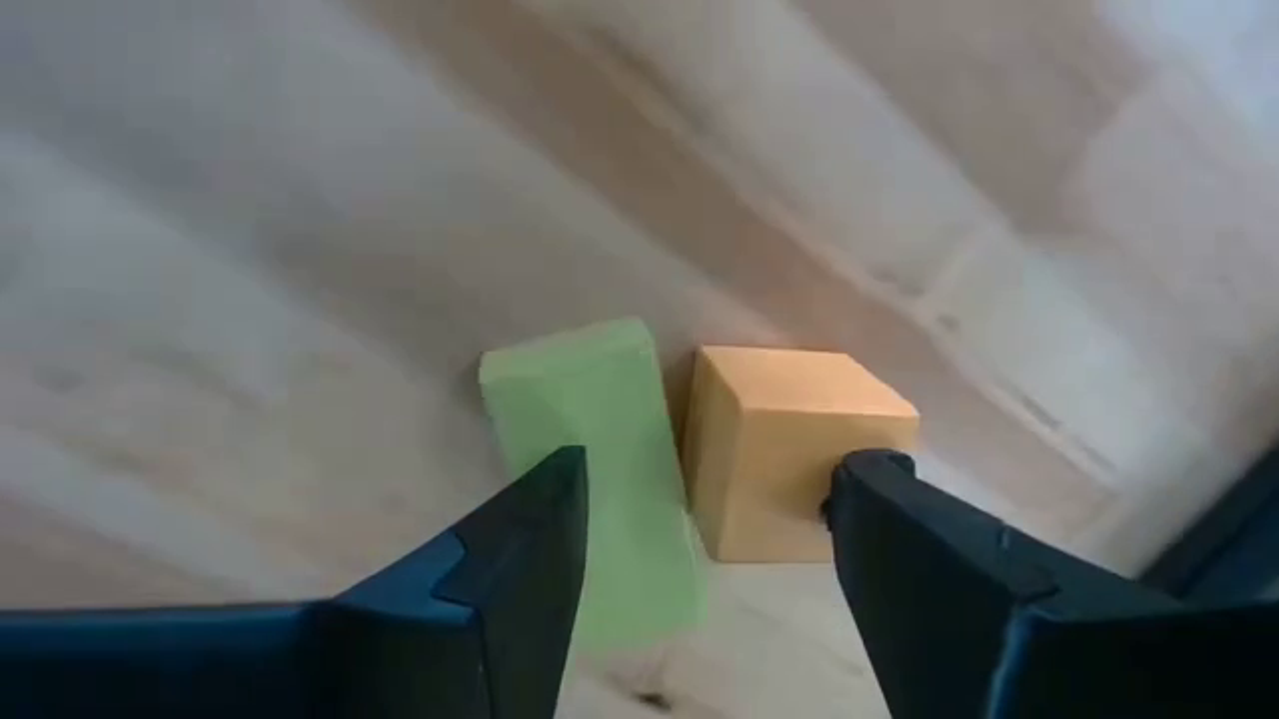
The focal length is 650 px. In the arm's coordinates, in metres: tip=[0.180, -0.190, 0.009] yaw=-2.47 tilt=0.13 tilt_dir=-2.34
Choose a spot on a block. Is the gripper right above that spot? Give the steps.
Block: pixel (792, 408)
Where the gripper would land: (715, 471)
Error right in the picture ~ 0.010 m
Error up in the picture ~ 0.014 m
Picture right, in the arm's axes = (cos(yaw), sin(yaw)) = (cos(-2.47), sin(-2.47)) = (-0.783, -0.622)
Picture up, in the arm's axes = (-sin(yaw), cos(yaw)) = (0.622, -0.783)
Move = error right * picture right + error up * picture up = 0.010 * (-0.783, -0.622) + 0.014 * (0.622, -0.783) = (0.001, -0.017) m
Target = tip + move = (0.180, -0.190) + (0.001, -0.017) = (0.181, -0.207) m
Length of the move = sqrt(0.001**2 + (-0.017)**2) = 0.017 m
Lined up (within 0.02 m)? 0.017 < 0.02, so yes
